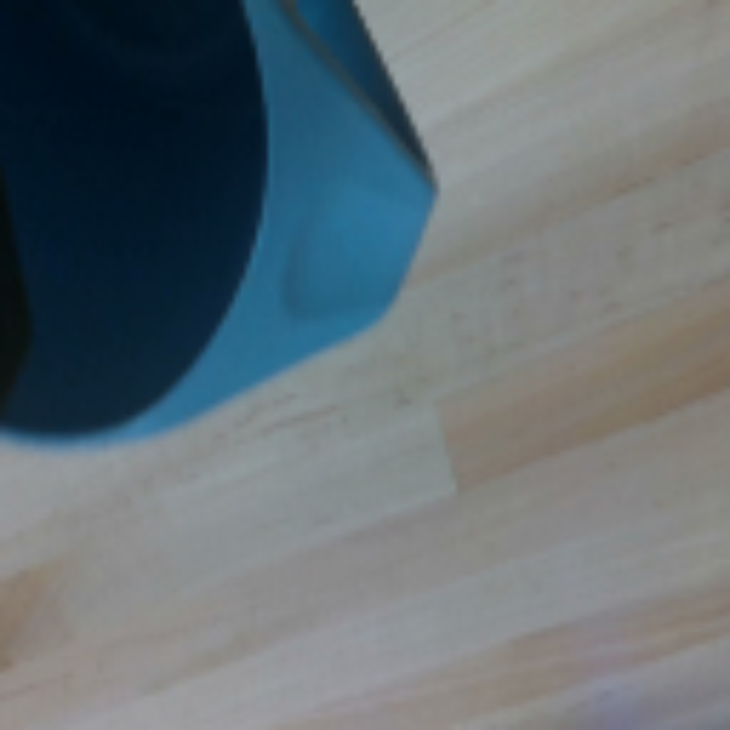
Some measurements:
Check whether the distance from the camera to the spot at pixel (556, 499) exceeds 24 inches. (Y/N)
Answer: N
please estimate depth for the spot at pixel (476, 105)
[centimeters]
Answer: Depth: 20.6 centimeters.
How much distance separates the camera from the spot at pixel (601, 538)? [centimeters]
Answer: Maybe 28.4 centimeters.
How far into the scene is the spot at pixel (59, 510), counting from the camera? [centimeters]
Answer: Somewhere near 26.7 centimeters.
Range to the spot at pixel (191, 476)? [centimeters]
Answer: It's about 26.2 centimeters away.
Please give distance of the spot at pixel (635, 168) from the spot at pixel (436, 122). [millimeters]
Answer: ~62 millimeters
